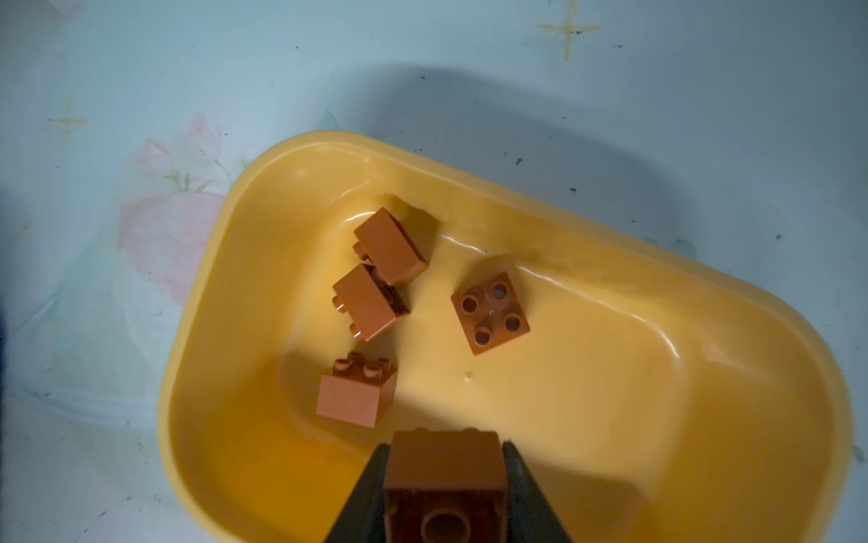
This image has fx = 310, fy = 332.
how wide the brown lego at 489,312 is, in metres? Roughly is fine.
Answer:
Around 0.03m, I'd say.
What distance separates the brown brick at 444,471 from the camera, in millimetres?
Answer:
The camera is 73mm from the brown brick at 444,471.
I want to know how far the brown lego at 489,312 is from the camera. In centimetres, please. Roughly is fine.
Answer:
Somewhere near 16cm.
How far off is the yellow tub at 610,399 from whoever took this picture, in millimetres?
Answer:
It's about 174mm away.
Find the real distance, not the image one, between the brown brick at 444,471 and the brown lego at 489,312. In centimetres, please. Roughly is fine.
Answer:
The distance is about 10cm.
